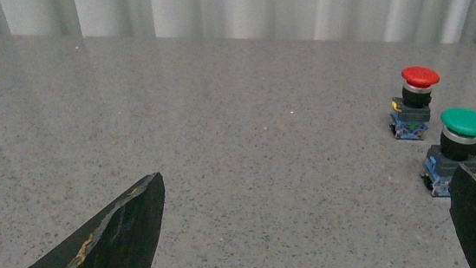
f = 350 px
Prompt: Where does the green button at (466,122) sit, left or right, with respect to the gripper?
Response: Right, judging by the image.

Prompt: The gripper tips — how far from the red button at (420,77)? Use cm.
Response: Something like 29.7 cm.

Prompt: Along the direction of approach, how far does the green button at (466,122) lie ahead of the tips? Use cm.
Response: The green button at (466,122): 15.7 cm.

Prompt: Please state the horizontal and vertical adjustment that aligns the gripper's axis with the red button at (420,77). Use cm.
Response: To line the gripper up with the red button at (420,77) in its own frame, it should move 14.7 cm to the right and 8.1 cm down.

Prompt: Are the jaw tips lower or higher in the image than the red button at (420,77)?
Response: In the image, the jaw tips appear lower than the red button at (420,77).

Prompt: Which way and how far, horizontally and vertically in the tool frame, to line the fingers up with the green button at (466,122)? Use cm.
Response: The gripper should go 15.1 cm to the right and 8.0 cm down.

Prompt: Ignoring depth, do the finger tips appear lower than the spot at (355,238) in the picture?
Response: No.

